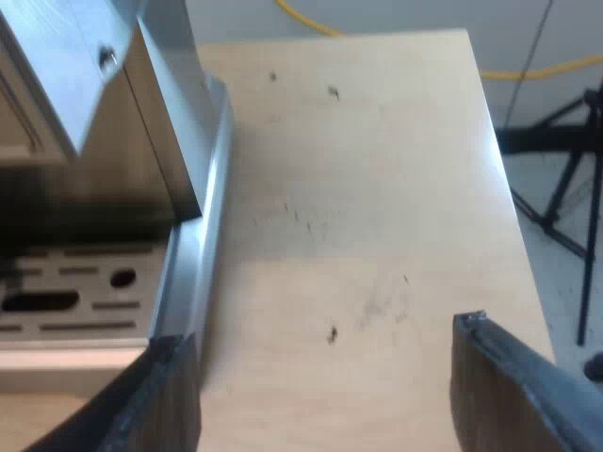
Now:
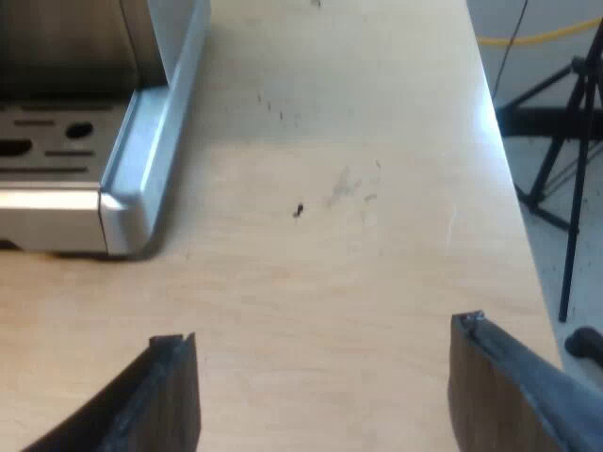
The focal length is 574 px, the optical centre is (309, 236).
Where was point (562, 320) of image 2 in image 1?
[580, 343]
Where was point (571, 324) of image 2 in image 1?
[589, 347]
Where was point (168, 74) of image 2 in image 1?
[201, 207]
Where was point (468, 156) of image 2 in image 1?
[493, 266]
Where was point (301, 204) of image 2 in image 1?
[334, 328]
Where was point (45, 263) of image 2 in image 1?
hidden
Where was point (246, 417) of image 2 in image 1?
out of view
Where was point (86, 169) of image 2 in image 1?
[133, 324]
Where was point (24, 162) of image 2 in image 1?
[73, 317]
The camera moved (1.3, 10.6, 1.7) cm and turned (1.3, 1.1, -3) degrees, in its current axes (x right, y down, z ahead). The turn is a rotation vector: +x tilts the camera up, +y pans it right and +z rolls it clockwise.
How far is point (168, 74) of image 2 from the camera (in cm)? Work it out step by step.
In image 1: (201, 207)
Lens distortion: small
With the camera's turn undone = (201, 207) rotated by (-1.3, -1.1, 3) degrees = (191, 214)
Disparity in y = 214 − 74 = 140 px
Pixels from centre = 214 − 236 = -22 px
Depth = (focal length × move down − pixels from centre × move ahead) / disparity = (574 × 10.6 − (-22) × 1.7) / 140 = (6084.4 − (-37.4)) / 140 = 6121.8 / 140 = 43.7 cm
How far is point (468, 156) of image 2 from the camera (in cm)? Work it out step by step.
In image 1: (493, 266)
Lens distortion: small
With the camera's turn undone = (493, 266) rotated by (-1.3, -1.1, 3) degrees = (479, 288)
Disparity in y = 288 − 156 = 132 px
Pixels from centre = 288 − 236 = 52 px
Depth = (focal length × move down − pixels from centre × move ahead) / disparity = (574 × 10.6 − 52 × 1.7) / 132 = (6084.4 − 88.4) / 132 = 5996 / 132 = 45.4 cm
